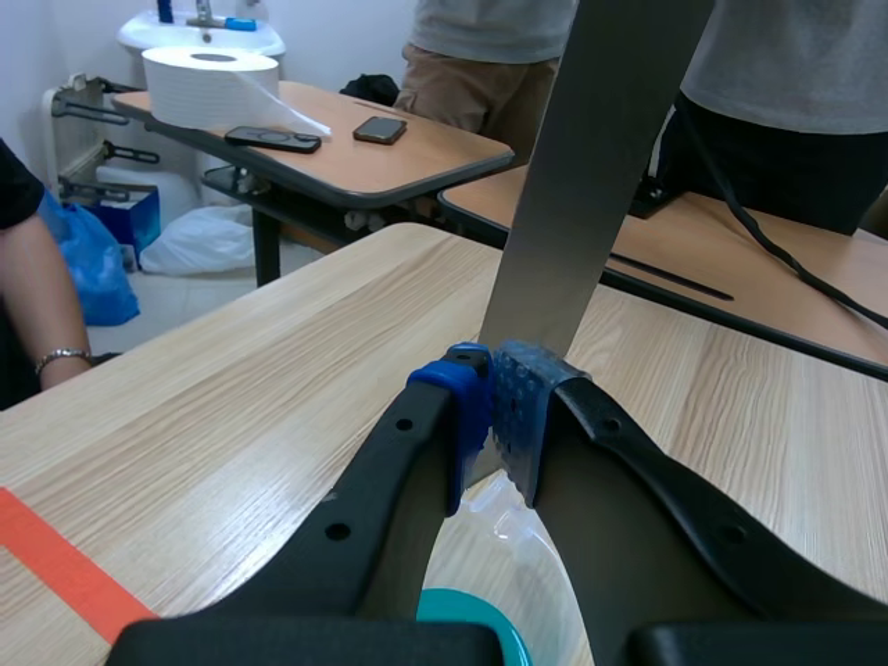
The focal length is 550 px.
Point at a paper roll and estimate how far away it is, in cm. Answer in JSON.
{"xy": [201, 86], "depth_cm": 91.8}
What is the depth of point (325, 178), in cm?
84.0
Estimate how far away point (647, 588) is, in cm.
7.4
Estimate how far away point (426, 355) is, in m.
0.476
